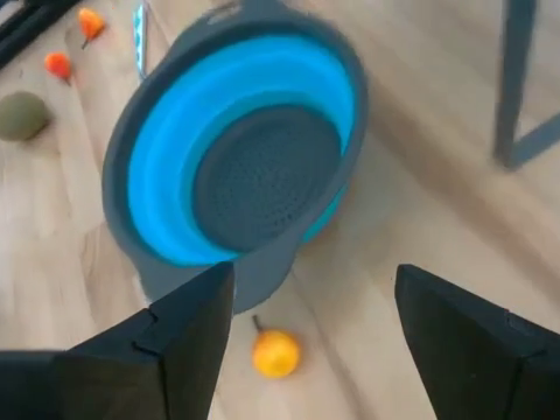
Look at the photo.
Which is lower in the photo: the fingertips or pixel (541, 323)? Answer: Pixel (541, 323).
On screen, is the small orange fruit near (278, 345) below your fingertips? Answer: Yes.
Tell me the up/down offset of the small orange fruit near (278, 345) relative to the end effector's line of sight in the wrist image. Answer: Down: 4.3 in.
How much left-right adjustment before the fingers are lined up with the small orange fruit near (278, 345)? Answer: Left: 0.6 in.
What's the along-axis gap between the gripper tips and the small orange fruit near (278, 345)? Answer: 3.9 in.
